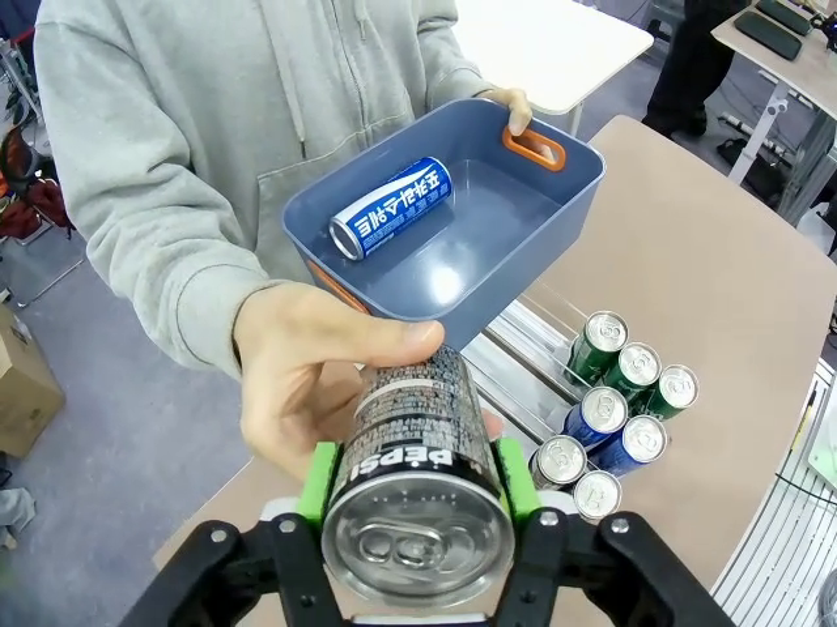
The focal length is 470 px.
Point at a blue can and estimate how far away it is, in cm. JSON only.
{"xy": [420, 188], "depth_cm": 46.7}
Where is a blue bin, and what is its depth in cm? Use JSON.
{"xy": [466, 260], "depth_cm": 47.4}
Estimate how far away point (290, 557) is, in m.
0.090
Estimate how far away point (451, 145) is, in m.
0.520
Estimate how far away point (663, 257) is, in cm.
71.1
